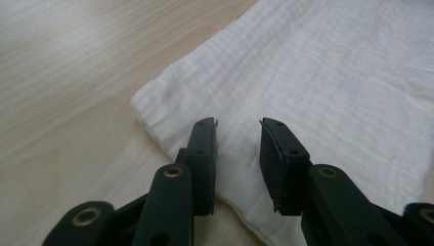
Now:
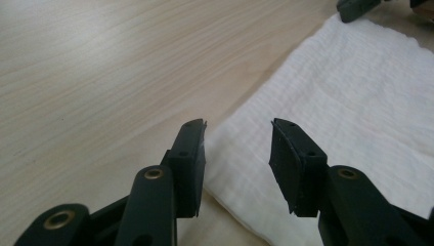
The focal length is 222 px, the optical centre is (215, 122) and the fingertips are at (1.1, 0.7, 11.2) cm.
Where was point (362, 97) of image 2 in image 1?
[350, 40]
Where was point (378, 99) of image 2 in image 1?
[369, 42]
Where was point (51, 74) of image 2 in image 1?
out of view
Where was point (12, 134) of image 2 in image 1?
out of view
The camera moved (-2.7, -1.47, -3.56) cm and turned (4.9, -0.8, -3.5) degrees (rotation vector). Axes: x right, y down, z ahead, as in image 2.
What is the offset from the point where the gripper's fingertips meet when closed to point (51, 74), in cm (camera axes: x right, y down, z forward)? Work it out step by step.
Same point in image 1: out of view, so can't triangulate
Estimated depth ~ 16.3 cm
Right of the camera ~ -12.2 cm
Down from the camera ~ -3.6 cm
Offset = (right, down, depth) - fingertips = (-12.2, -3.6, 16.3) - (1.1, 0.7, 11.2) = (-13.3, -4.3, 5.1) cm
Would the fingertips close on that exact spot? no
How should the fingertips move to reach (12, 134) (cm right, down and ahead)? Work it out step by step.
Same point in image 1: out of view, so can't triangulate
Estimated depth ~ 13.5 cm
Right of the camera ~ -12.5 cm
Down from the camera ~ 0.8 cm
Offset = (right, down, depth) - fingertips = (-12.5, 0.8, 13.5) - (1.1, 0.7, 11.2) = (-13.6, 0.1, 2.3) cm
Would the fingertips close on that exact spot? no
